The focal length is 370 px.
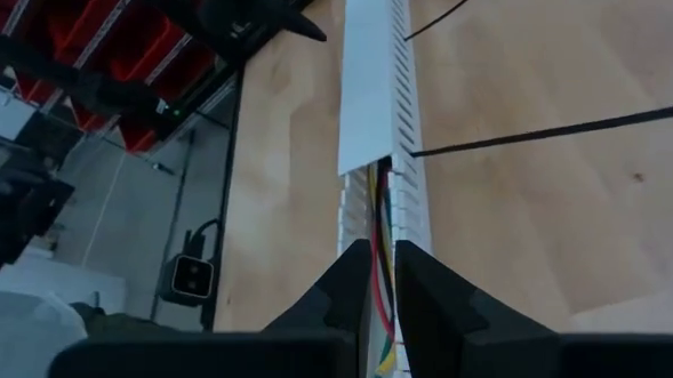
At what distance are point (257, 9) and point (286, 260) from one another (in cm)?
23.2

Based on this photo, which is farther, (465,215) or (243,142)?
(243,142)

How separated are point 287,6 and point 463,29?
16.3cm

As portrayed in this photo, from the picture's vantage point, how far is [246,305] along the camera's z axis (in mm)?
379

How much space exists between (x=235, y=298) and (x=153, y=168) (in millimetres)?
2936

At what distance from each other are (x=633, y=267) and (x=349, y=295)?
0.183 metres

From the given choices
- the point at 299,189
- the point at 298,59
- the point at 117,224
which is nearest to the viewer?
the point at 299,189

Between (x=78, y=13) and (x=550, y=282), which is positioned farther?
(x=78, y=13)

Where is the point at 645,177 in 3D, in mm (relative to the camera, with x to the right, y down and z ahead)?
(167, -6, 194)

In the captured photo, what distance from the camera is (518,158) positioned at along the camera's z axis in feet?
0.823

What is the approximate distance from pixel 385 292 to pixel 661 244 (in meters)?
0.159

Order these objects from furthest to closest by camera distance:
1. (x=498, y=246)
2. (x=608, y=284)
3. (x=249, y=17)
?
1. (x=249, y=17)
2. (x=498, y=246)
3. (x=608, y=284)

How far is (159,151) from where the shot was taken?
2.950 m

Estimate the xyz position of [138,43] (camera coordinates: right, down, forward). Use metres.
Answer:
(-1.085, -0.798, 2.072)

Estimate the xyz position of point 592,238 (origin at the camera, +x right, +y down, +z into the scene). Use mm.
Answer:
(141, 27, 198)

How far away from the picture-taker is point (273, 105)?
0.537m

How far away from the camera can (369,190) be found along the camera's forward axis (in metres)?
0.301

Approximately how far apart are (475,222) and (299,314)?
0.213 metres

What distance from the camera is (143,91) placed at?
767 millimetres

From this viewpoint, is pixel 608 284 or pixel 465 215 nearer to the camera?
pixel 608 284

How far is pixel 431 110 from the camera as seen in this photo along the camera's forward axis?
324 millimetres

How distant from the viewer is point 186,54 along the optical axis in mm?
2215

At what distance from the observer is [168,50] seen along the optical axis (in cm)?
206.2
